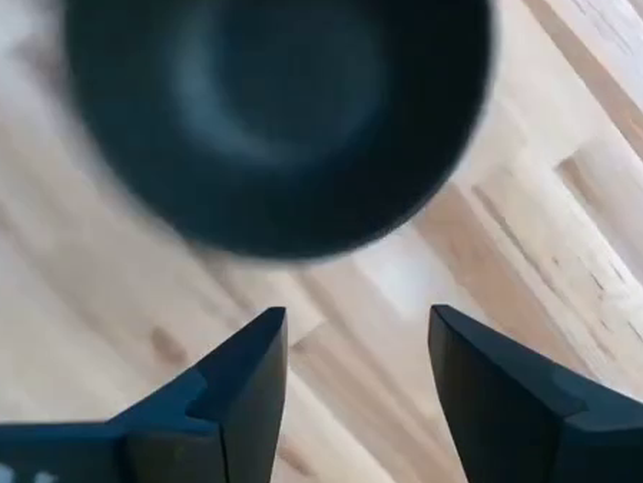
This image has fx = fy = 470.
Prompt: Depth estimate for pixel (451, 188), please. Round it.
Response: 32 centimeters

Prompt: If I drew a straight line from pixel (534, 101) to pixel (47, 201), how long would it be? Round it.
Response: 35 centimeters

Prompt: Work out how far pixel (534, 101) is from the camera's viewpoint. Round it.
Response: 30 centimeters

Prompt: Tell me the distance from the viewpoint to pixel (626, 333). Round it.
Response: 33 centimeters

Prompt: Of pixel (403, 46) and pixel (47, 201), which one is farther from the camera?
Response: pixel (47, 201)

Prompt: how far away is pixel (626, 333) from pixel (401, 301)
Round it.
Response: 16 centimeters

Prompt: Estimate depth: pixel (401, 301). Round it.
Response: 34 centimeters

Prompt: Would you say pixel (247, 379) lies more than 10 centimeters from where the camera is?
Response: no

